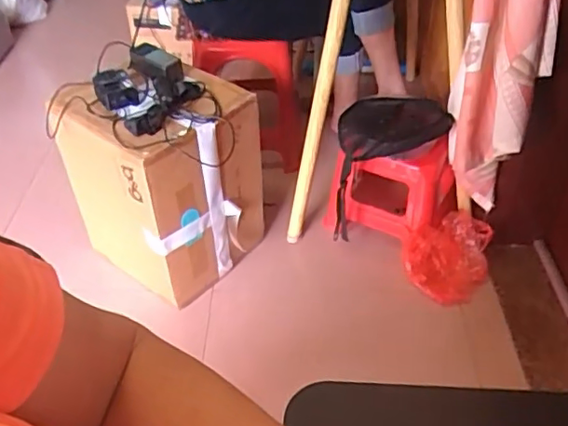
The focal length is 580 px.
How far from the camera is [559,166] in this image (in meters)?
1.352

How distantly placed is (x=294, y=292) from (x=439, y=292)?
41.8cm

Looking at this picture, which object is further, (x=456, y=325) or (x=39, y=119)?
(x=39, y=119)

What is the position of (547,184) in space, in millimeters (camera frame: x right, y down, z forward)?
(617, -67, 1372)

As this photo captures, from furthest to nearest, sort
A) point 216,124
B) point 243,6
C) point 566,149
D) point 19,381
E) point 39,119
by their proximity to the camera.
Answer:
point 39,119 > point 243,6 > point 566,149 > point 216,124 > point 19,381

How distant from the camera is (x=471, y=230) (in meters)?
1.475

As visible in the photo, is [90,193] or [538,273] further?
[538,273]

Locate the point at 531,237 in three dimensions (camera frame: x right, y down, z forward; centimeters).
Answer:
(61.8, 6.2, 146.2)

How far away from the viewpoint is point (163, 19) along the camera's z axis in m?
2.086

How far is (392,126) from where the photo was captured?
1.444 m

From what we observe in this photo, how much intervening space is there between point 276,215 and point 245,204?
316mm

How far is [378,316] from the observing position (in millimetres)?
1515

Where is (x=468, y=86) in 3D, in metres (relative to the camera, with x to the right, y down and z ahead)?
(0.396, -0.272, 1.251)

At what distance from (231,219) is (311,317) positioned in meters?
0.391

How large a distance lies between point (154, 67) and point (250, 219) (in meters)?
0.433

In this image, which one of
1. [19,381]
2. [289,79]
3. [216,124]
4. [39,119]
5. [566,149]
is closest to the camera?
[19,381]

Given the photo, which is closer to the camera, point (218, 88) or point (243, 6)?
point (218, 88)

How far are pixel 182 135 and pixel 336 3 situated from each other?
1.567 feet

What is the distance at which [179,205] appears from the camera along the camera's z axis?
3.999ft

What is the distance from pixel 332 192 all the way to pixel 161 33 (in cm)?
94.4

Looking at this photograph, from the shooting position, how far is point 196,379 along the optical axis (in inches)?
14.41

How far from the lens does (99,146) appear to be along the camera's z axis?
122.1 centimetres

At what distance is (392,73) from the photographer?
6.406ft
